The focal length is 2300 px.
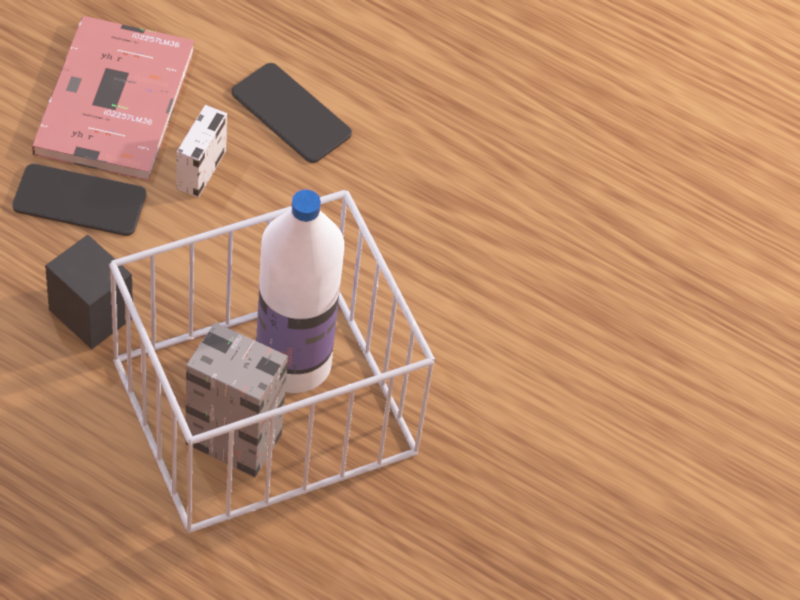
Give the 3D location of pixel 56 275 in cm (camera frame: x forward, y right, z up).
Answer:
(257.4, -38.4, 2.7)

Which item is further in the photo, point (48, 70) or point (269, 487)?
point (48, 70)

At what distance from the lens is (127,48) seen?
2.855m

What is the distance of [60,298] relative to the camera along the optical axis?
8.551ft

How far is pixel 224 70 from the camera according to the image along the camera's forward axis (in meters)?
2.872

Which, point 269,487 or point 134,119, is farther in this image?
point 134,119

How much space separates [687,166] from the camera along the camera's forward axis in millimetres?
2848

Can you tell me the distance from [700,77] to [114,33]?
2.432 feet

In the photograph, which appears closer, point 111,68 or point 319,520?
point 319,520

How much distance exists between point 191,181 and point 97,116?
0.154 metres

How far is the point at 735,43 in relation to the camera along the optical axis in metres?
2.965

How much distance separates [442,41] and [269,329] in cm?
56.9

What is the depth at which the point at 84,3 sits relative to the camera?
9.560 ft

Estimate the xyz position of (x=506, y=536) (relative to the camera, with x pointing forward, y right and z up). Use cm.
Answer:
(254.2, 11.7, -26.1)

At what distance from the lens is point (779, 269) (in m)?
2.773

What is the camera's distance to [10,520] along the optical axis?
8.213ft

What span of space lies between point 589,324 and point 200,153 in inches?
19.63
